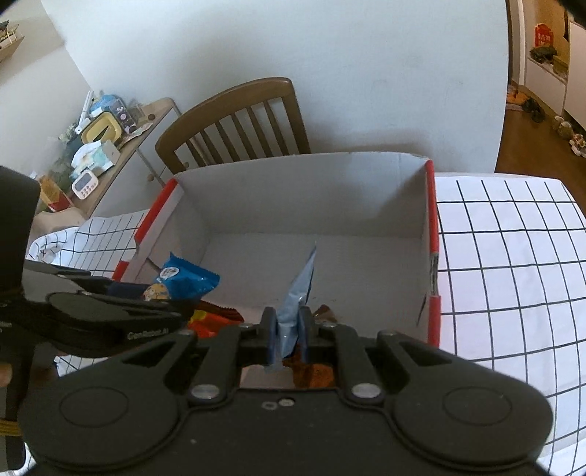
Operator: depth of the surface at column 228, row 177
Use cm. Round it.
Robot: 28
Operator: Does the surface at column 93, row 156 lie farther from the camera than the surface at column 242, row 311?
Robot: yes
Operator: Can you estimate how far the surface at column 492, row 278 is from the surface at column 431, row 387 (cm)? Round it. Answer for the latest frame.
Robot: 24
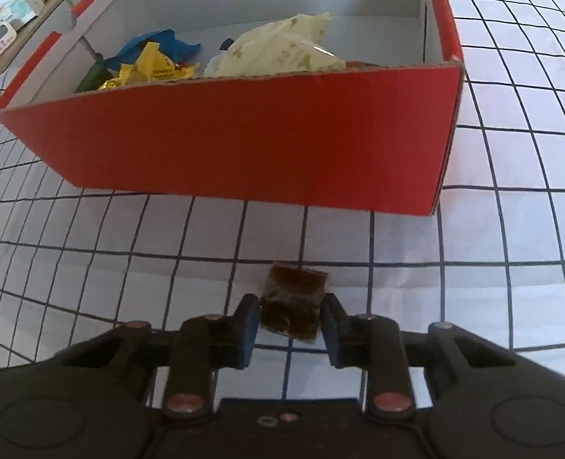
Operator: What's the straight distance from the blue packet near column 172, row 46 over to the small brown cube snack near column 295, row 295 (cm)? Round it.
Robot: 22
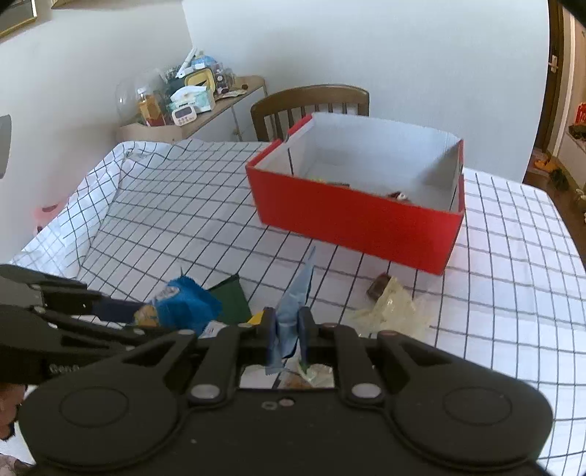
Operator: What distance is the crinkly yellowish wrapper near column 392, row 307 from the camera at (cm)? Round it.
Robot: 25
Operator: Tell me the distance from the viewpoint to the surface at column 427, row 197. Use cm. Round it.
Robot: 42
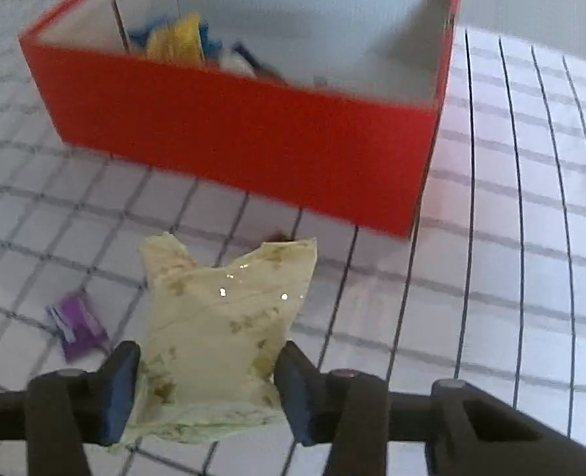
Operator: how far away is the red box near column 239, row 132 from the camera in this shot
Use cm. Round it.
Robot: 28
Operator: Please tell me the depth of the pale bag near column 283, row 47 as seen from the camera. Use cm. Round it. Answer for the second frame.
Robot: 15
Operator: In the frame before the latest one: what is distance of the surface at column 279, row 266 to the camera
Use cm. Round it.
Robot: 37
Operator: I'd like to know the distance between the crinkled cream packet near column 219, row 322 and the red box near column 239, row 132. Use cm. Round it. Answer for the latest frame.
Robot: 17
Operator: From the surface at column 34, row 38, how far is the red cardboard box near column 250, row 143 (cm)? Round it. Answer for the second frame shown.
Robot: 74
